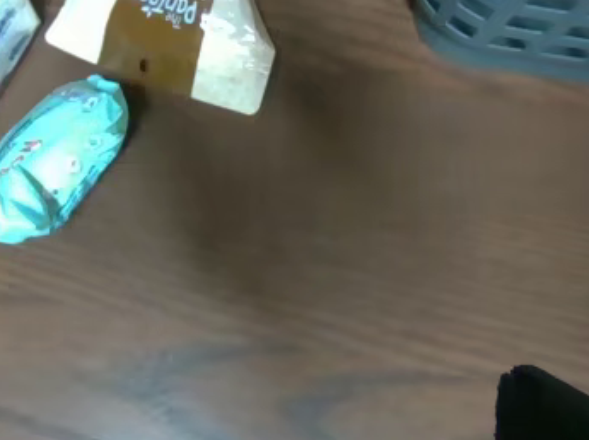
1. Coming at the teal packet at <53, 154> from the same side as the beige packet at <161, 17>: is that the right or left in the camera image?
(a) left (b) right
b
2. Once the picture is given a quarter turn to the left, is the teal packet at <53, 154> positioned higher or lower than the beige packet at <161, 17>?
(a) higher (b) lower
b
